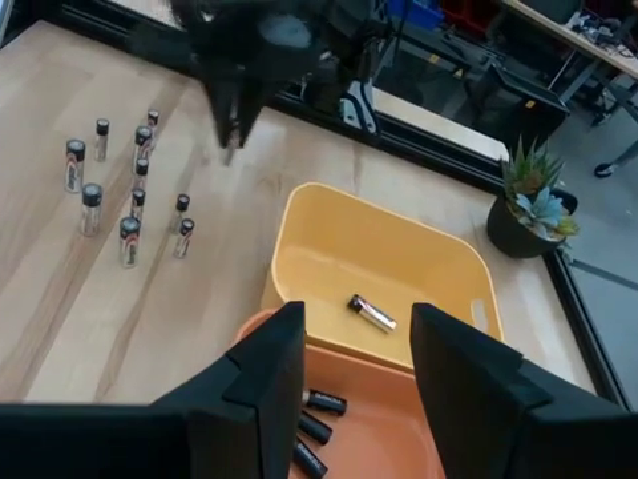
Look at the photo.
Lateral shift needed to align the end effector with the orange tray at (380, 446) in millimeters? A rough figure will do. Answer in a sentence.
For the fingers to line up with the orange tray at (380, 446), the hand should shift 36 millimetres to the right.

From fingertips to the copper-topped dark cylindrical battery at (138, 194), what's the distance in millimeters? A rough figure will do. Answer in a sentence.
The copper-topped dark cylindrical battery at (138, 194) is located 286 millimetres from the end effector's fingertips.

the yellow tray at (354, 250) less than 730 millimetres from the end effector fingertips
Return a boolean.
true

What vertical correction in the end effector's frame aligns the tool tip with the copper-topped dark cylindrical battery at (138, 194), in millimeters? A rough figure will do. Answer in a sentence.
The up/down move of the end effector in its own frame that lines it up with the copper-topped dark cylindrical battery at (138, 194) is 29 millimetres down.

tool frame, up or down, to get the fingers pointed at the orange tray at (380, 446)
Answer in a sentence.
To aim directly at the orange tray at (380, 446), the end effector must shift, in its own frame, down.

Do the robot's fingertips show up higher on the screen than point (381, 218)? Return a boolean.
False.

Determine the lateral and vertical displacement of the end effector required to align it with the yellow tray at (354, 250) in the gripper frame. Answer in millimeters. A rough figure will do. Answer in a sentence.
To line the gripper up with the yellow tray at (354, 250) in its own frame, it should move 23 millimetres to the right and 101 millimetres down.

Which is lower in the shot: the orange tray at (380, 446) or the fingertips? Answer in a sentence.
The orange tray at (380, 446) is lower in the shot.

